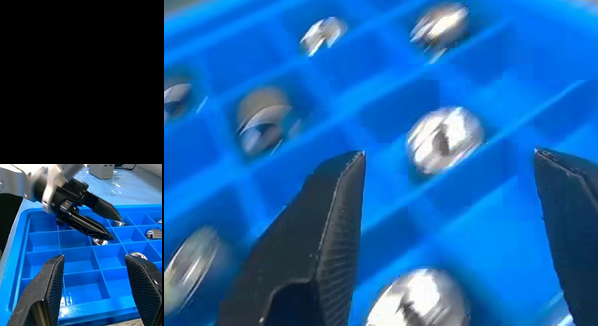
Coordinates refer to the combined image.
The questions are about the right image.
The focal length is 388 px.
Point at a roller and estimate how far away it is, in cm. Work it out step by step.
Location: (419, 312)
Edges: (368, 315), (469, 315)
Size in the image = 469 − 368 = 101 px
Real size ≈ 3.3 cm
Distance from the camera = focal length × real size ÷ size in the image = 388 × 3.3 ÷ 101 = 12.7 cm
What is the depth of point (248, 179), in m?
0.168
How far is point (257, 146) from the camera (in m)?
0.196
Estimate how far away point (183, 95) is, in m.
0.225
